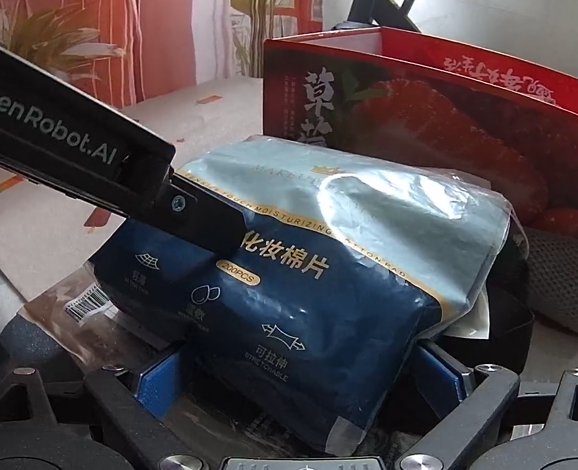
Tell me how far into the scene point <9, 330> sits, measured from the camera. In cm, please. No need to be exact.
22 cm.
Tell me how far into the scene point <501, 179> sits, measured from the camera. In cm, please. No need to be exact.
24 cm.
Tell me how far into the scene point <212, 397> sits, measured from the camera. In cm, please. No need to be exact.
18 cm.
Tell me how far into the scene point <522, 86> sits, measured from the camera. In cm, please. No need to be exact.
38 cm.
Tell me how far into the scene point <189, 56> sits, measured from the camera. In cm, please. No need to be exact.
63 cm.
